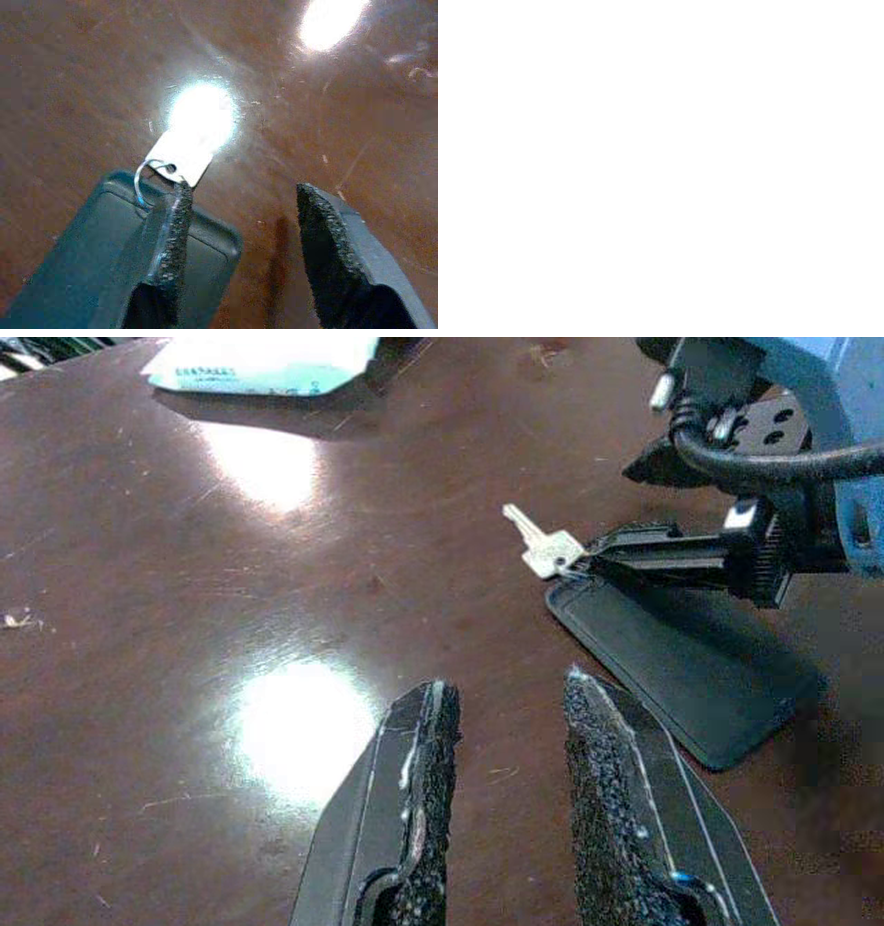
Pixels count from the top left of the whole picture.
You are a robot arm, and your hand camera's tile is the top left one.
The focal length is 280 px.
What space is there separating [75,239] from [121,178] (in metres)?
0.03

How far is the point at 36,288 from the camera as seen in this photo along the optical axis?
0.09 meters

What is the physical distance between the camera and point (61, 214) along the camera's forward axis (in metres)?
0.10

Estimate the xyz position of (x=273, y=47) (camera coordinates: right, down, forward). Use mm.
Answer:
(29, -60, 145)

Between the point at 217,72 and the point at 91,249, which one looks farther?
the point at 217,72

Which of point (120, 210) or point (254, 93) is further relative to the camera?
point (254, 93)

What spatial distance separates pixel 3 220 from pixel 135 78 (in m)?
0.08

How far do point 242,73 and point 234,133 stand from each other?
0.110ft

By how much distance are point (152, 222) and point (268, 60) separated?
0.336ft

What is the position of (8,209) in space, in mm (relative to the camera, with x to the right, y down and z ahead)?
(-78, 18, 101)

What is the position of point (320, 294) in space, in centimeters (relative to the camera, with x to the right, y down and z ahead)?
(3.1, 4.0, 8.2)

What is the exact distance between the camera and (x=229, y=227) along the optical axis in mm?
111

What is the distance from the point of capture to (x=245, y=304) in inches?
4.00

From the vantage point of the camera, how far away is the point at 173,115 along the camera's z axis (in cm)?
12.7

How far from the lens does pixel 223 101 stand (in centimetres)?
13.4

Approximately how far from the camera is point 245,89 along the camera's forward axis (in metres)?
0.14

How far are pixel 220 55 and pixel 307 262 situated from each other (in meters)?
0.10

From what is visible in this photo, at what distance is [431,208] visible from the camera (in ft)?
0.40

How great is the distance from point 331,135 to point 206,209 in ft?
0.23

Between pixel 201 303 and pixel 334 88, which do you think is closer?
pixel 201 303

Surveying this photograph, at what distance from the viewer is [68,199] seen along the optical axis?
0.11m
